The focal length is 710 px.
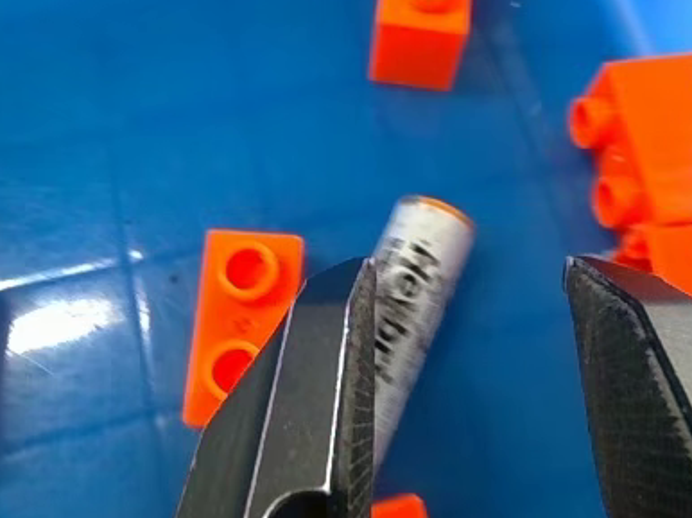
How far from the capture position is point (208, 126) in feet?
0.50

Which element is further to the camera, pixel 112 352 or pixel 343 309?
pixel 112 352

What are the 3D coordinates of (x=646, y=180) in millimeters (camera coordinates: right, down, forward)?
(57, -15, 132)

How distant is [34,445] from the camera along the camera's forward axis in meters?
0.13

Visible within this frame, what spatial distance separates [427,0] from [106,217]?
7.8 centimetres

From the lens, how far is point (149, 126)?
15.2 cm

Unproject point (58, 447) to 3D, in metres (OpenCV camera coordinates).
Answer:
(-0.052, 0.034, 0.130)

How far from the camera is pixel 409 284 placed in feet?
0.43

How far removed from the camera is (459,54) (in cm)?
14.5

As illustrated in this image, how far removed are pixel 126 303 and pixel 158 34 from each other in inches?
2.45

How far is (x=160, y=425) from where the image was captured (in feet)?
0.43

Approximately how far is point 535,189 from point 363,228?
3.8 centimetres

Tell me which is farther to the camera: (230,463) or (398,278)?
(398,278)

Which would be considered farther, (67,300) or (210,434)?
(67,300)

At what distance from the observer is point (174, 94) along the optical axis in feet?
0.51

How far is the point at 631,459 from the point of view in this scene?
0.245ft

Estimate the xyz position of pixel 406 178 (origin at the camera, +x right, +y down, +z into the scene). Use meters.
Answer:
(0.013, -0.017, 0.150)

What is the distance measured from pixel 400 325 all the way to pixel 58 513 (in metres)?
0.07

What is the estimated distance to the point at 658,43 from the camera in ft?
0.53

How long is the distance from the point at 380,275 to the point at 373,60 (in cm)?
5.1

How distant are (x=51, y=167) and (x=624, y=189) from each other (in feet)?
0.38
